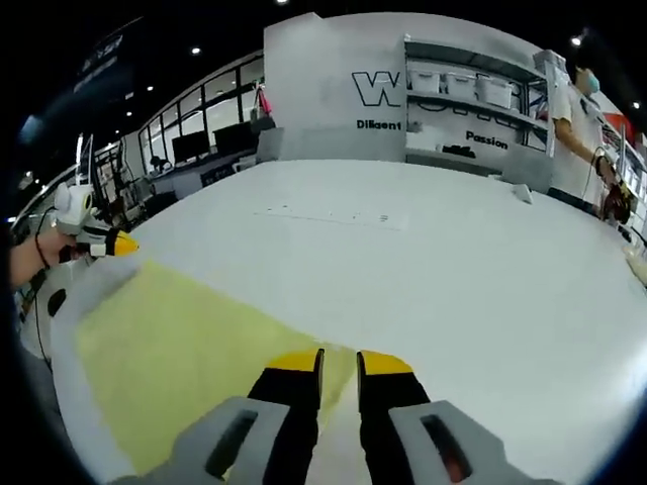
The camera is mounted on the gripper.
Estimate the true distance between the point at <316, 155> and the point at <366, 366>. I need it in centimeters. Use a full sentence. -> As the crow flies, the point at <316, 155> to the point at <366, 366> is 113.1 centimeters.
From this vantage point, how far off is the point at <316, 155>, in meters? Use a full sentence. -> The point at <316, 155> appears at a camera distance of 1.054 meters.
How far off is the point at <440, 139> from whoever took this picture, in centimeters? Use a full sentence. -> Relative to the camera, the point at <440, 139> sits at a depth of 171.0 centimeters.
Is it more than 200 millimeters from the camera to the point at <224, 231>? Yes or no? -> yes
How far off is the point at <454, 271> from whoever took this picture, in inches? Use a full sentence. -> The point at <454, 271> has a depth from the camera of 9.2 inches.
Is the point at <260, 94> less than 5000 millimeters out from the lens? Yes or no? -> yes
